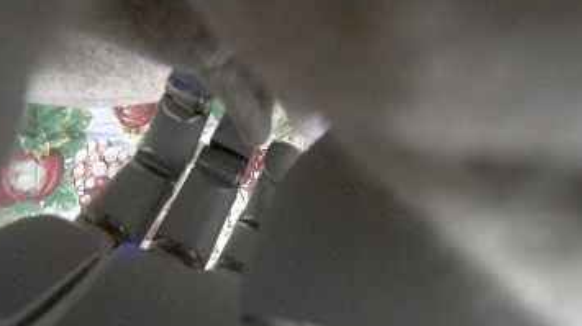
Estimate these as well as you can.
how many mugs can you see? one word Zero
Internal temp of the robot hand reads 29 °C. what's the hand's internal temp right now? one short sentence The hand's internal temperature is 29 °C.
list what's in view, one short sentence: Dark jointed robot fingers, blurry greyish fabric and a white cloth printed with fruit and leaves.
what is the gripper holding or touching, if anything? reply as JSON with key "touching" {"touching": "soft greyish fabric"}
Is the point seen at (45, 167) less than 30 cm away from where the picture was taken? no
